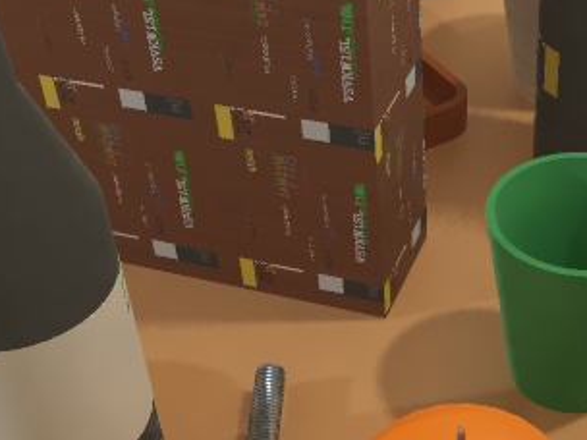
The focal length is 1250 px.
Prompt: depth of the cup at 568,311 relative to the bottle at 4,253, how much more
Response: Estimated 8.7 centimeters.

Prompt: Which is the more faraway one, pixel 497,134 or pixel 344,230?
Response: Pixel 497,134 is farther.

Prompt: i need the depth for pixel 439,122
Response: I'd say 58.6 centimeters.

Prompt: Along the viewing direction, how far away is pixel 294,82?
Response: That's 44.6 centimeters.

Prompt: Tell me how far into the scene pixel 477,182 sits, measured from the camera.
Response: The camera is 56.9 centimeters from pixel 477,182.

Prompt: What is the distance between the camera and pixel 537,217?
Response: 45.9 centimeters or so.

